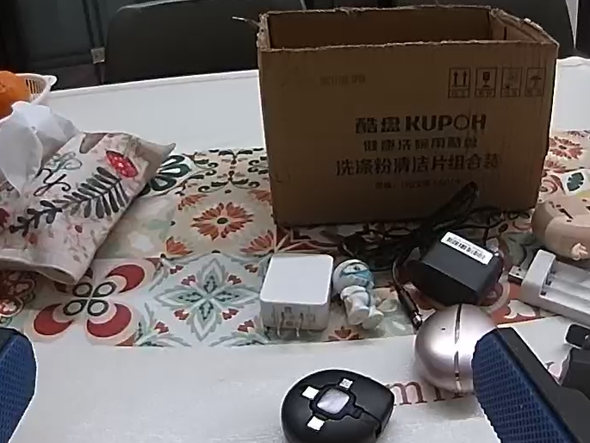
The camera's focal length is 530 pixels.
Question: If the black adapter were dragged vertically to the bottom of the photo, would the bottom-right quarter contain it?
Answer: yes

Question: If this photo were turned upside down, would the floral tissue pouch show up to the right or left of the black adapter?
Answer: right

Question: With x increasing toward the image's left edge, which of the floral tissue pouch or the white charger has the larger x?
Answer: the floral tissue pouch

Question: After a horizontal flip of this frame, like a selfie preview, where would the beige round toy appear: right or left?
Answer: left

